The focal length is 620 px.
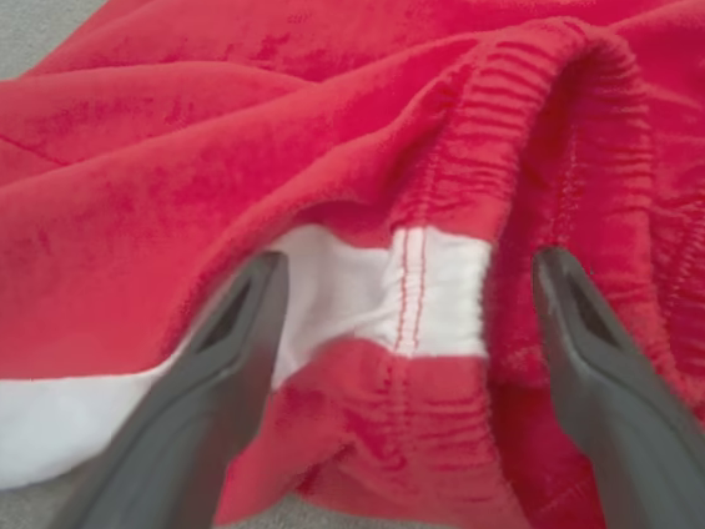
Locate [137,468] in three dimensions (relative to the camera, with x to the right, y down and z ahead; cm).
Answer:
(-2.3, 2.2, 7.1)

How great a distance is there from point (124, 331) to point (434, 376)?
0.085 metres

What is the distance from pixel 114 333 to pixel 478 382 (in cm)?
9.4

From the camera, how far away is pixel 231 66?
0.172 m

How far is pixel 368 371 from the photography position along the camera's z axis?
10.5 centimetres

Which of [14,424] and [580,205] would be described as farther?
[14,424]

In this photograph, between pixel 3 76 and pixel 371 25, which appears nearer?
pixel 371 25

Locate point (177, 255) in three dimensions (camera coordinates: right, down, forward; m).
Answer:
(-0.039, -0.002, 0.146)

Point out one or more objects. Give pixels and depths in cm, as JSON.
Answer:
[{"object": "elastic waistband", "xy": [579, 116], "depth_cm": 11.0}]

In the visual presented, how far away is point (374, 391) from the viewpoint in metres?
0.103

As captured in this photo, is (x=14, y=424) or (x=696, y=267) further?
(x=14, y=424)

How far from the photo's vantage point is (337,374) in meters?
0.111

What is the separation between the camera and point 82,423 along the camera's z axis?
146mm

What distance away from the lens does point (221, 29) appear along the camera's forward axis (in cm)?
19.3

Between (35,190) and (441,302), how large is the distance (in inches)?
4.37

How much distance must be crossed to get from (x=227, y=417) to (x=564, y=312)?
0.163 feet

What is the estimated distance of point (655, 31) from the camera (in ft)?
0.404

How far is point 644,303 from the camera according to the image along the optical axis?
0.100 m
